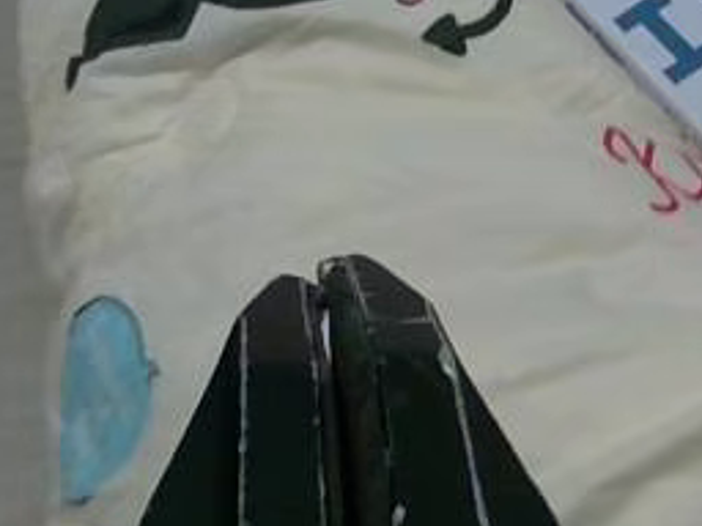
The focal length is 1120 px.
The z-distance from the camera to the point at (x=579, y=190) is 0.424m.
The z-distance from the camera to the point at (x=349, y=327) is 0.092m.
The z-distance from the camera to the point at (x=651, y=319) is 0.392m.
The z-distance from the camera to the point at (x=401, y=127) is 0.438m.
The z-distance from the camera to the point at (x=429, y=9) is 0.462m.
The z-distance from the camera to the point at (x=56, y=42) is 0.530m.
